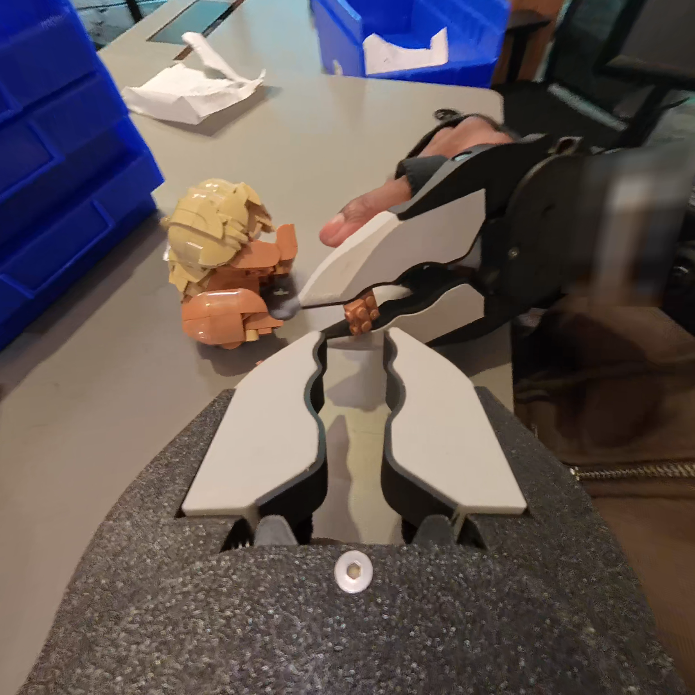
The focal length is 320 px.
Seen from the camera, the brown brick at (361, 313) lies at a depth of 142 millimetres.
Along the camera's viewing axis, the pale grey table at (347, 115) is 384 millimetres out.
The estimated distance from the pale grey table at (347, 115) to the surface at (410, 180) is 314 millimetres.
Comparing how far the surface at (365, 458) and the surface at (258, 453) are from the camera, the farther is the surface at (365, 458).
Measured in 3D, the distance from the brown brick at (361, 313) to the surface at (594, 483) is 157 millimetres.
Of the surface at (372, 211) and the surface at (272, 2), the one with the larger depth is the surface at (272, 2).
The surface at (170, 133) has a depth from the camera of 371 millimetres.
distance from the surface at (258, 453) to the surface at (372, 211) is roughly 119 millimetres
